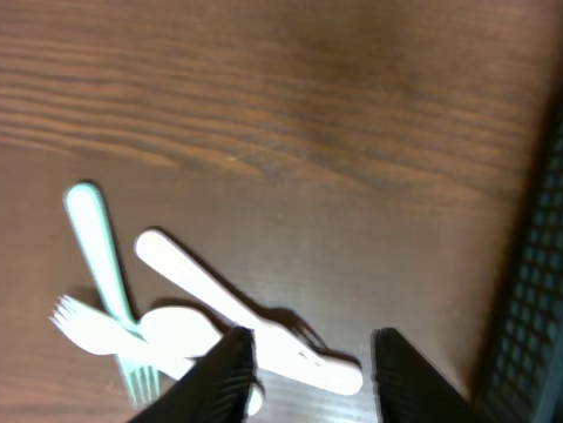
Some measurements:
Need depth of the spot at pixel (103, 172) from the camera. (Unit: cm) Digits only.
28.4
Need depth of the spot at pixel (545, 308) from the camera. (Unit: cm) Digits only.
19.9
Need depth of the spot at pixel (443, 66) from the camera. (Unit: cm) Digits only.
26.1
Need depth of the spot at pixel (547, 89) from the camera. (Unit: cm) Digits only.
25.5
Need depth of the spot at pixel (273, 62) from the camera. (Unit: cm) Digits only.
27.1
